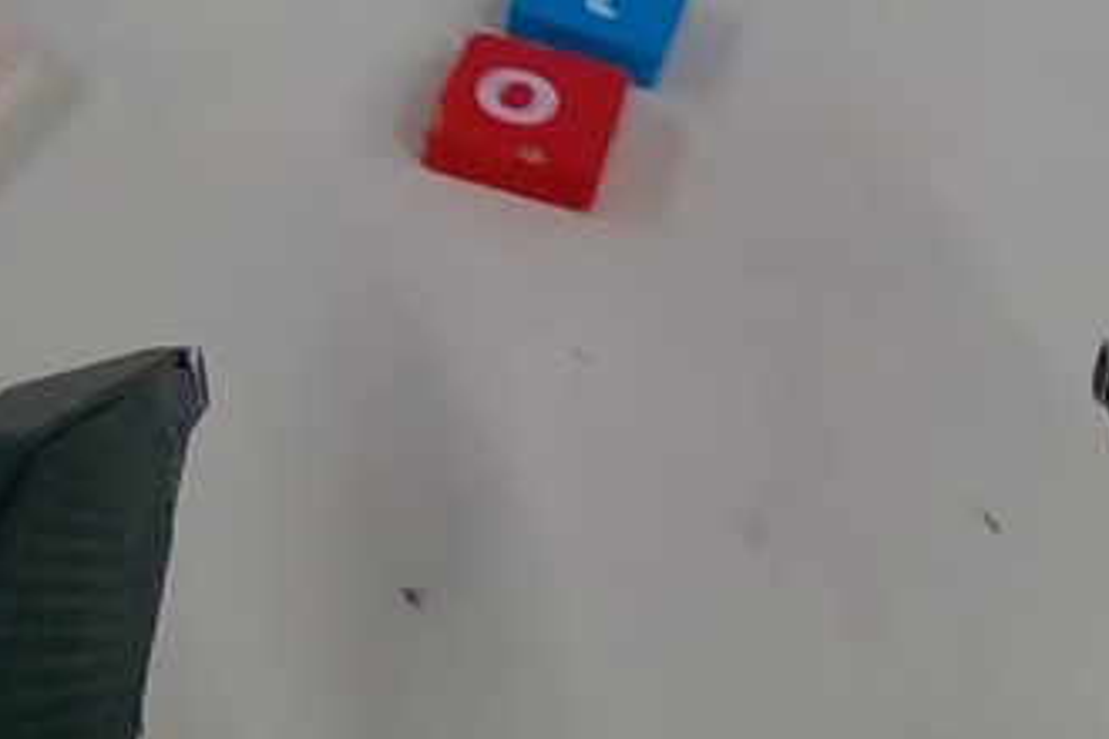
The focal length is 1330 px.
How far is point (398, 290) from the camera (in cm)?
22.2
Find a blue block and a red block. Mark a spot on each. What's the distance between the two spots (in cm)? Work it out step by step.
Blue block: at (603, 1), depth: about 25.7 cm
Red block: at (529, 115), depth: about 23.4 cm
Difference across the image: about 2.9 cm
Depth difference = 25.7 - 23.4 = 2.3 cm
Total distance = sqrt(difference across the image^2 + depth difference^2) = sqrt(2.9^2 + 2.3^2) = 3.7 cm
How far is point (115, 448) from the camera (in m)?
0.09
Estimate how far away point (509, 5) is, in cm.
27.5
